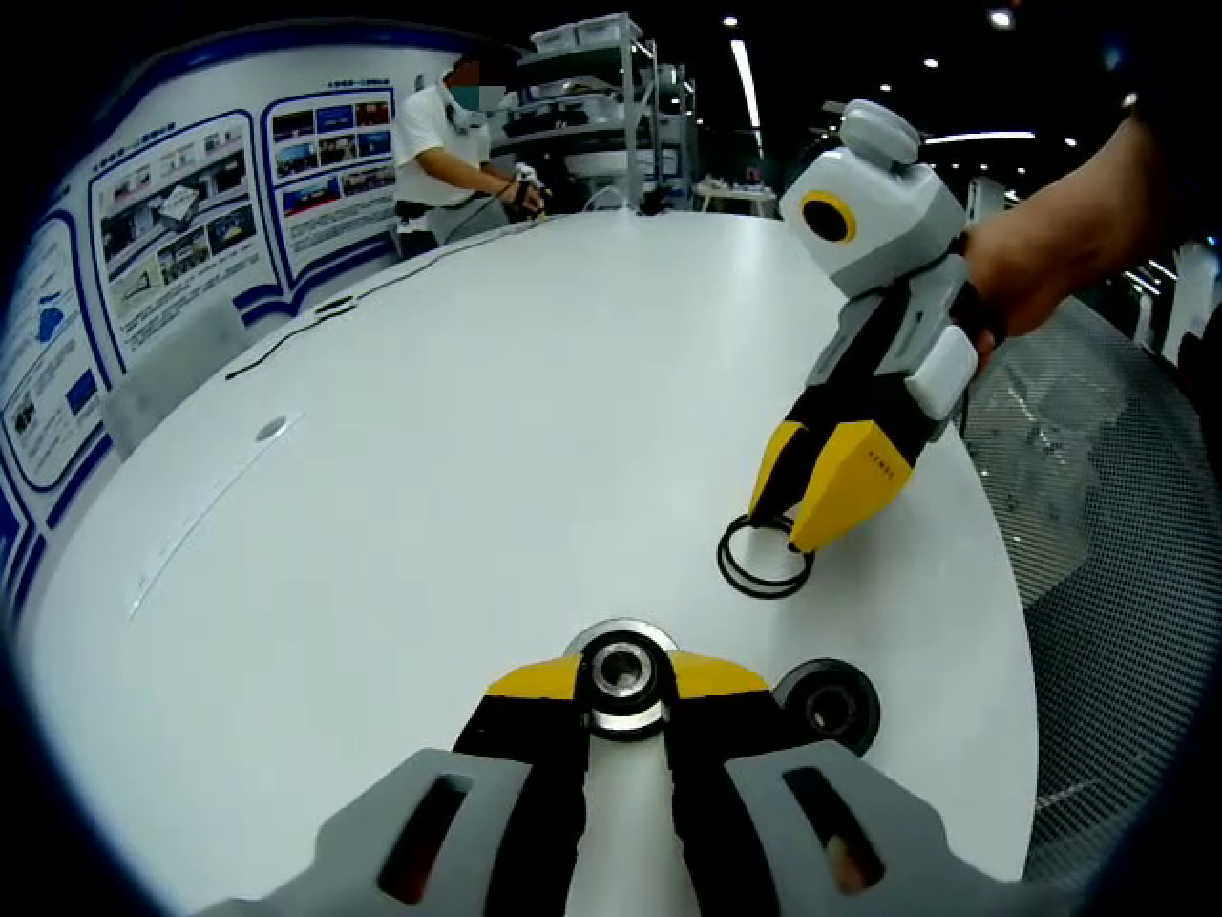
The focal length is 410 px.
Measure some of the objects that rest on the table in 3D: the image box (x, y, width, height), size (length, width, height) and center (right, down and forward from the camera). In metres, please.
silver metal ring: [590, 642, 63, 57], [0.018, 0.018, 0.022], [0.004, 0.075, 0.124] m

